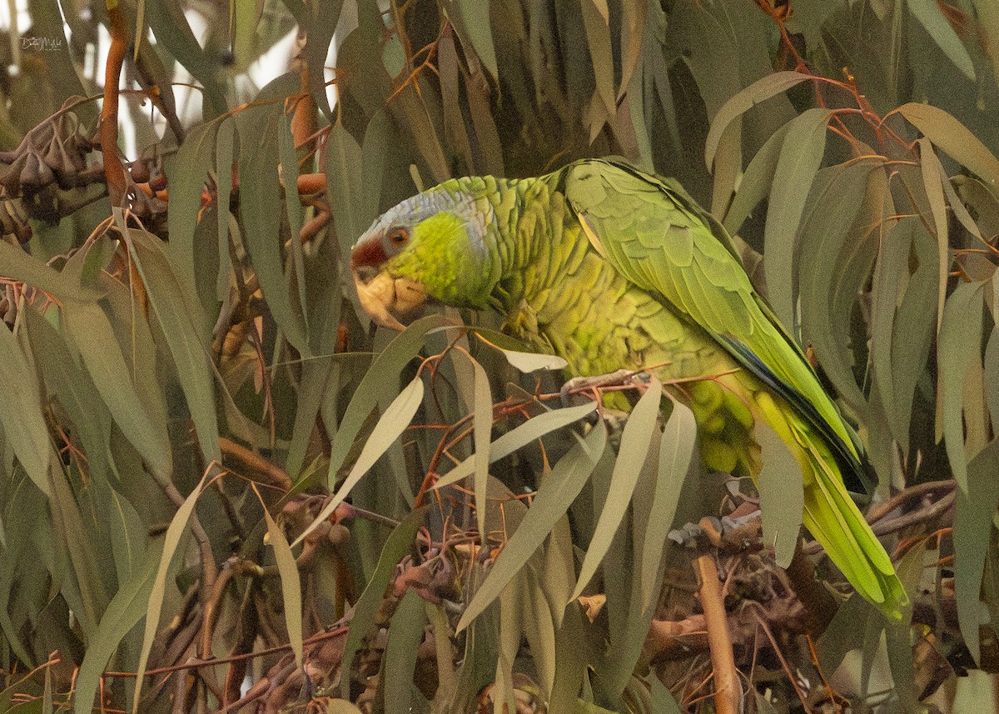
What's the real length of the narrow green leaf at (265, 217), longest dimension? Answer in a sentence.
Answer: The estimated length of the narrow green leaf at (265, 217) is 107 millimeters.
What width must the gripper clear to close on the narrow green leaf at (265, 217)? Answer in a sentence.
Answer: The breadth of the narrow green leaf at (265, 217) is about 16 millimeters.
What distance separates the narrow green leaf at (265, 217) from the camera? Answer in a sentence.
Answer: Looking through the camera, the narrow green leaf at (265, 217) is about 645 millimeters away.
